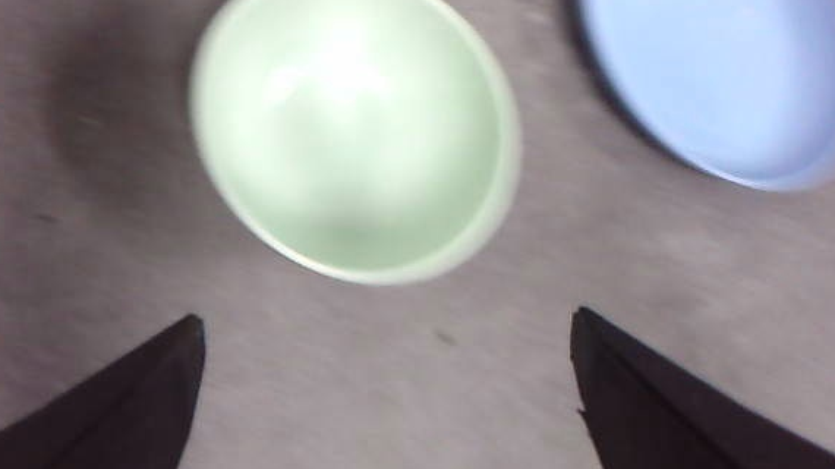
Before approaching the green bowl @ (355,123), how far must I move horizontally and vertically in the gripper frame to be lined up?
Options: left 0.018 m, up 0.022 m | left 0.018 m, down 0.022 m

left 0.018 m, down 0.022 m

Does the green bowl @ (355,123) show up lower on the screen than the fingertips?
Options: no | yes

no

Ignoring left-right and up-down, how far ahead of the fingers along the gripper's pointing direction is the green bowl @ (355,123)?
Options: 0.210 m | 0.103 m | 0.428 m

0.210 m

